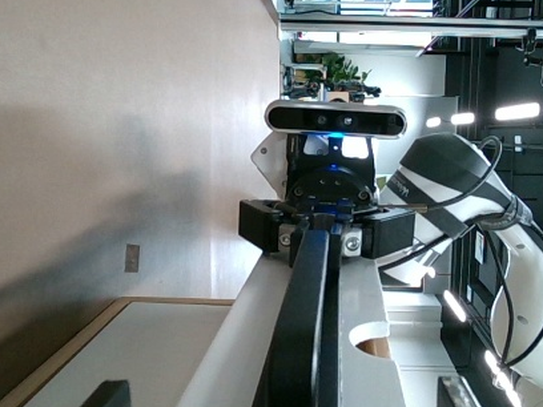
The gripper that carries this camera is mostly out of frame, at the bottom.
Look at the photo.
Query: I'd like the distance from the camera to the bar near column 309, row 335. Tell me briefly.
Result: I'd say 0.155 m.
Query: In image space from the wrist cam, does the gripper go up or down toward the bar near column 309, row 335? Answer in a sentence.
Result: Shift up, then it points at the bar near column 309, row 335.
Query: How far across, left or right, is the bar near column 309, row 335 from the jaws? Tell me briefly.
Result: Around 0.007 m to the right.
